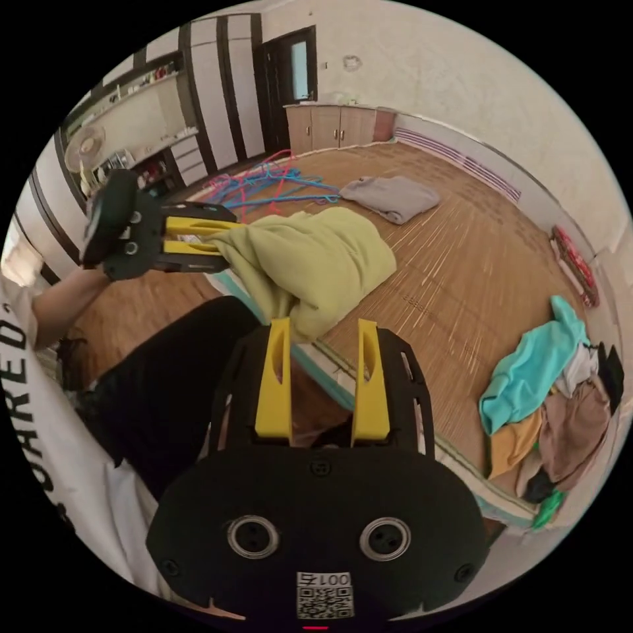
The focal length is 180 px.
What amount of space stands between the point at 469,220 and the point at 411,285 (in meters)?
0.606

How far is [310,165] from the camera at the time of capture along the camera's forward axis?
739mm

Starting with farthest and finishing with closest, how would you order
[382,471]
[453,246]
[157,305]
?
[157,305] → [453,246] → [382,471]

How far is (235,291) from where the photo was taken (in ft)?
1.307

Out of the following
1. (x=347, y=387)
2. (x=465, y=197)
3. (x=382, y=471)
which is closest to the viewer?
(x=382, y=471)

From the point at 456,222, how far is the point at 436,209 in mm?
98

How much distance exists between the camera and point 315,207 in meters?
0.518

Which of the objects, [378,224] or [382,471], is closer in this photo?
[382,471]

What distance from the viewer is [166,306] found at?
1.085 meters

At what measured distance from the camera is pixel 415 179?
718 mm

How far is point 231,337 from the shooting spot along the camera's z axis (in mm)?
339

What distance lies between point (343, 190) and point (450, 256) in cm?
40.2

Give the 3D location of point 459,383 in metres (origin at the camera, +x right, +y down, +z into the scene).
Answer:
(0.266, 0.113, 0.280)

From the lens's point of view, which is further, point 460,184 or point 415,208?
point 460,184

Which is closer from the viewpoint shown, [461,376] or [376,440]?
[376,440]

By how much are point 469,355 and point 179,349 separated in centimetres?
57.8

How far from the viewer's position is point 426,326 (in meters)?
0.333

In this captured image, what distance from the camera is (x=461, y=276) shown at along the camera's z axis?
40.6 centimetres

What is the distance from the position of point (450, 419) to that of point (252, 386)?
1.133ft

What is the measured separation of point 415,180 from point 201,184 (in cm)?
295.9

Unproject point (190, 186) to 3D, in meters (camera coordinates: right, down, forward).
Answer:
(-1.916, -2.037, 1.918)

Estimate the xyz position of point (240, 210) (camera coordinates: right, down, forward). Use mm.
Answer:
(-253, -365, 506)

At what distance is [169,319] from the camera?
103.3cm
